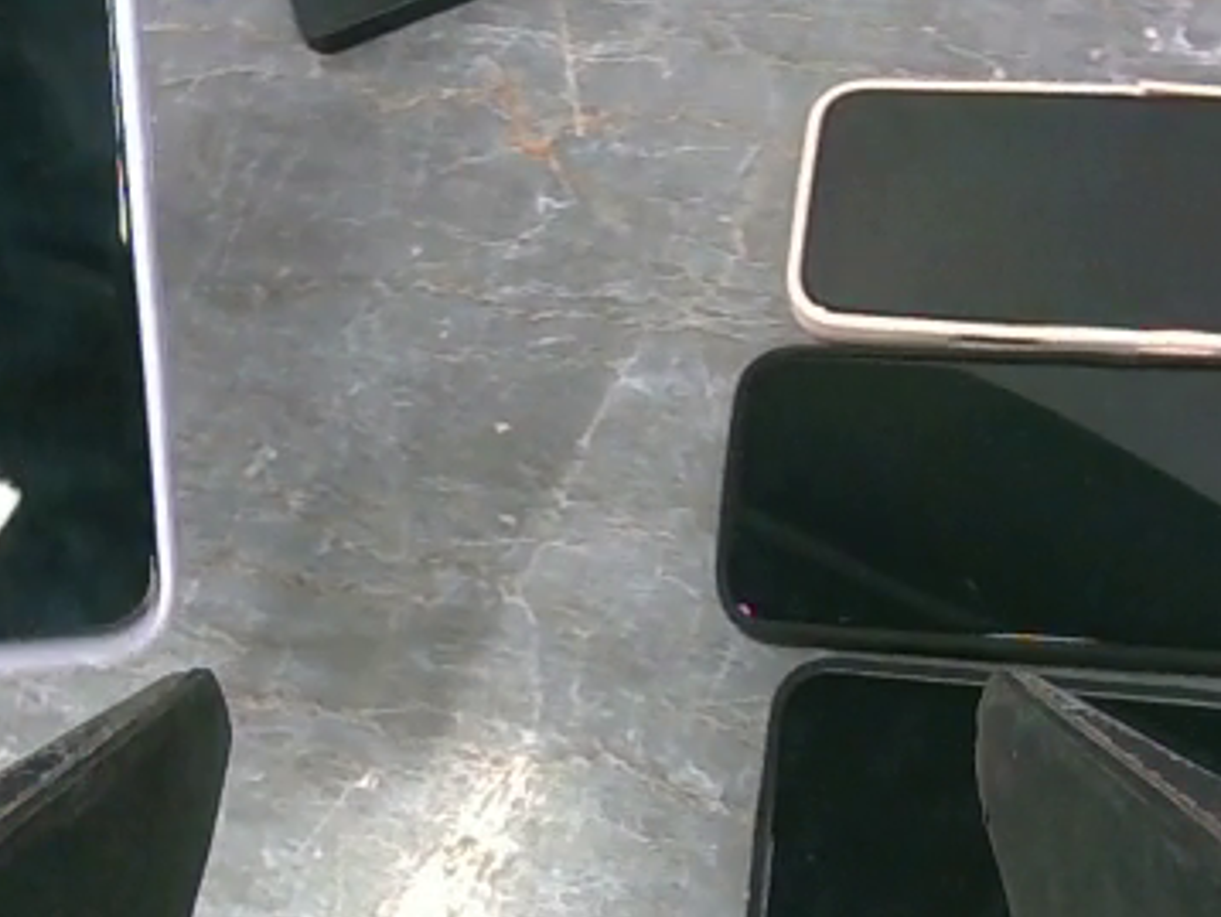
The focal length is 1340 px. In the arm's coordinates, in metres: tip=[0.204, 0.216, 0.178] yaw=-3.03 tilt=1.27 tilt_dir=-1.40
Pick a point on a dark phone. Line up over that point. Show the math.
Dark phone: at (1079, 513)
Where the gripper would land: (741, 885)
Error right in the picture ≈ 0.081 m
Error up in the picture ≈ 0.080 m
Picture right, in the arm's axes = (cos(yaw), sin(yaw)) = (cos(-3.03), sin(-3.03)) = (-0.994, -0.111)
Picture up, in the arm's axes = (-sin(yaw), cos(yaw)) = (0.111, -0.994)
Move = error right × picture right + error up × picture up = 0.081 × (-0.994, -0.111) + 0.080 × (0.111, -0.994) = (-0.072, -0.089) m
New position = tip + move = (0.204, 0.216) + (-0.072, -0.089) = (0.132, 0.127) m
Length of the move = √((-0.072)² + (-0.089)²) = 0.114 m
Lined up to begin with (within 0.02 m)? 0.114 ≥ 0.02, so no
